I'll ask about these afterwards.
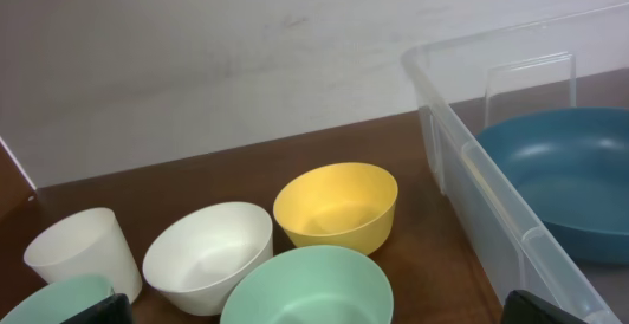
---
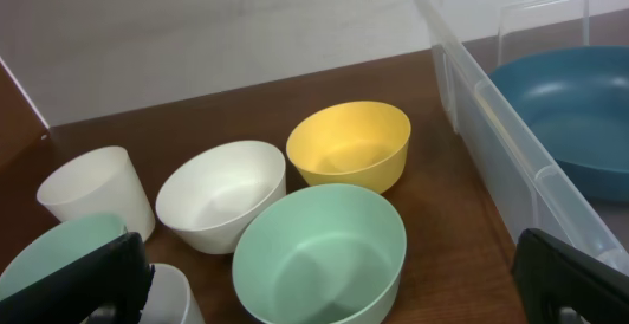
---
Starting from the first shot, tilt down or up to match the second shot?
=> down
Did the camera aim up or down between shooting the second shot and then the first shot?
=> up
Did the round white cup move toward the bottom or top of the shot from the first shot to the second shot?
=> top
